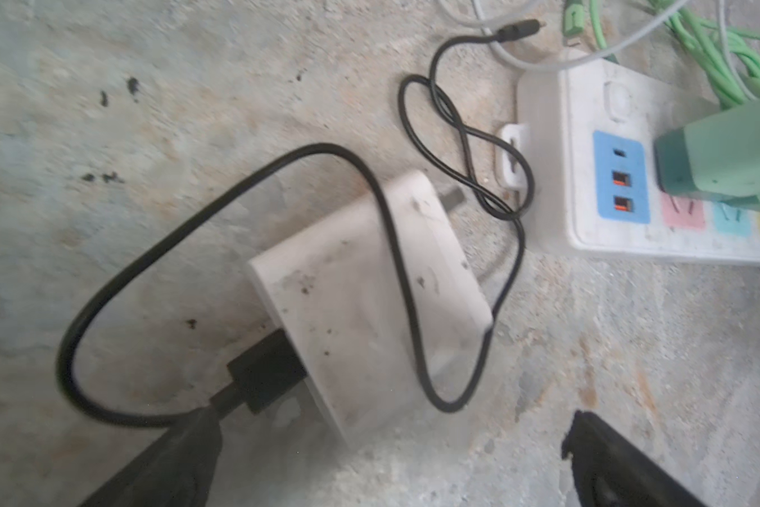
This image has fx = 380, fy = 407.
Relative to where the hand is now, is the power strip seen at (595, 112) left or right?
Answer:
right
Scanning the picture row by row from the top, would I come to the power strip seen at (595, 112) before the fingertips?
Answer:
yes
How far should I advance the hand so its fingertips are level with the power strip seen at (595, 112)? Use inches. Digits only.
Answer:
3.7
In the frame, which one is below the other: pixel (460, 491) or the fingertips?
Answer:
pixel (460, 491)
